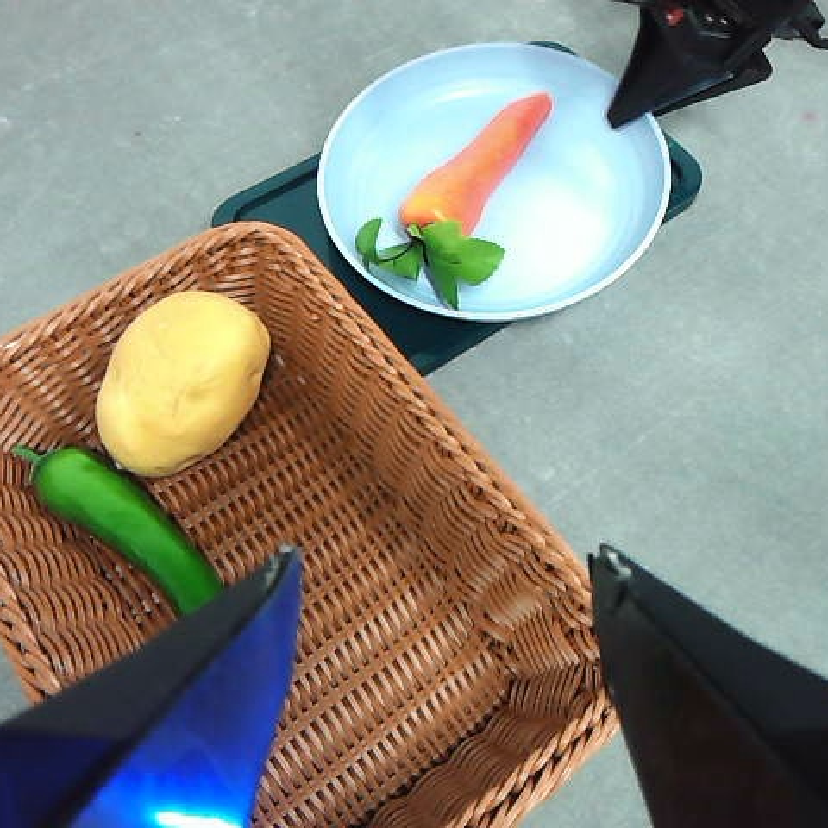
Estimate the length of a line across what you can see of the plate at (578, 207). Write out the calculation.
Real size ≈ 20.6 cm
Edges: (318, 181), (670, 181)
Size in the image = 670 - 318 = 352 px
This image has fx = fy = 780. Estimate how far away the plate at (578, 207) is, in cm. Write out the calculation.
Distance = focal length × real size / size in the image = 780 × 20.6 / 352 = 45.6 cm
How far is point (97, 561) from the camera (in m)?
0.361
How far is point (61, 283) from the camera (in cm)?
45.3
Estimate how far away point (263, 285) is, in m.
0.403
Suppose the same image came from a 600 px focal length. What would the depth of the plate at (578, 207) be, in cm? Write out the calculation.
Distance = focal length × real size / size in the image = 600 × 20.6 / 352 = 35.1 cm
